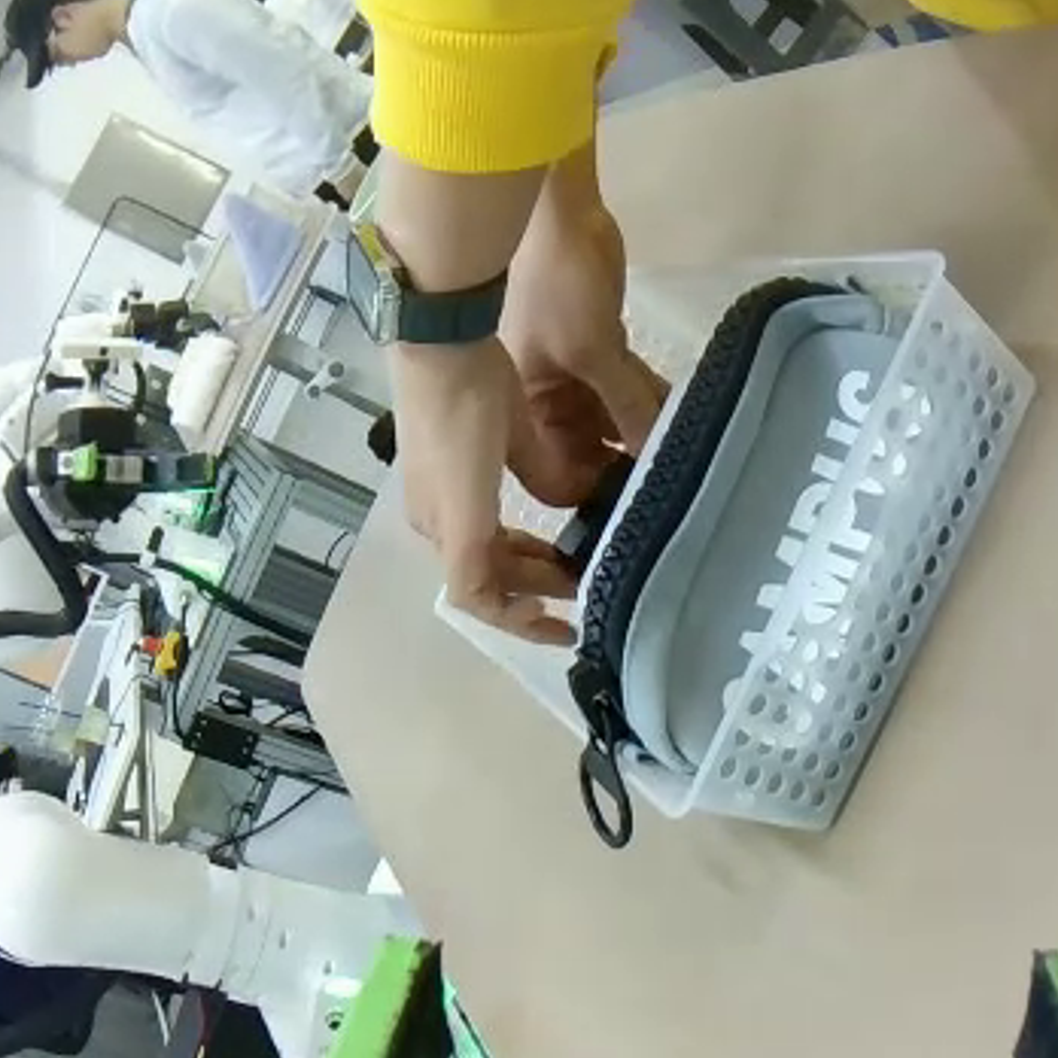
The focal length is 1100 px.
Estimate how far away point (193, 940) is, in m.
0.79
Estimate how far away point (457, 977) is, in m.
0.59
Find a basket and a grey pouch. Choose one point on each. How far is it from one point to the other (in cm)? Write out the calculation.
Basket: pixel (892, 500), depth ≈ 37.5 cm
Grey pouch: pixel (688, 554), depth ≈ 39.2 cm
Gap in the image plane ≈ 7.3 cm
Depth gap = 39.2 - 37.5 = 1.7 cm
Straight-line distance = √(gap in the image plane² + depth gap²) = √(7.3² + 1.7²) = 7.5 cm
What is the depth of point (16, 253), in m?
3.73
